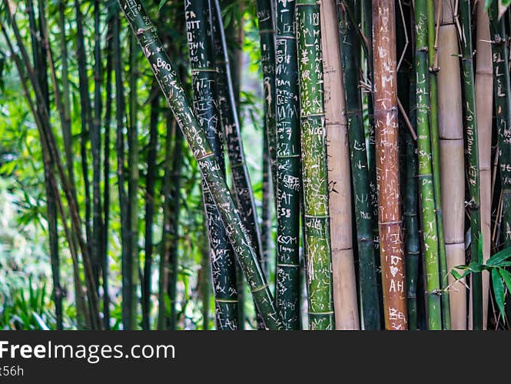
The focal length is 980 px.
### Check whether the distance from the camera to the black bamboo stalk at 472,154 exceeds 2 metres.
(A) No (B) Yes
B

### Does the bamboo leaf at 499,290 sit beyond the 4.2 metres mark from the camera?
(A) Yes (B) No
B

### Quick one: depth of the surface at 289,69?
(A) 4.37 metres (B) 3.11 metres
B

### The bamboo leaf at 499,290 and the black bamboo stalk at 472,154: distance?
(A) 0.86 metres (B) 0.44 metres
B

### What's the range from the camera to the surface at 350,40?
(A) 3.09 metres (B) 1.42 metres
A

